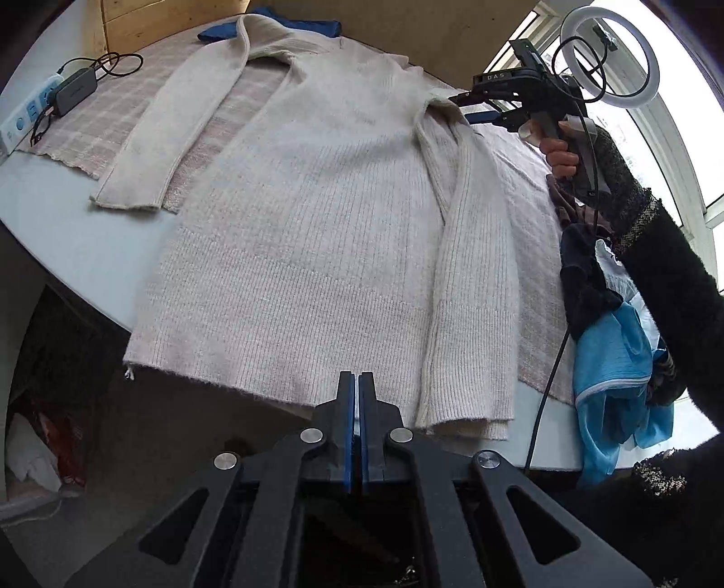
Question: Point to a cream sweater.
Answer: (317, 226)

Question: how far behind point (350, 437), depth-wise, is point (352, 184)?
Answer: ~13.2 cm

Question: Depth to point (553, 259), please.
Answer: ~31.7 cm

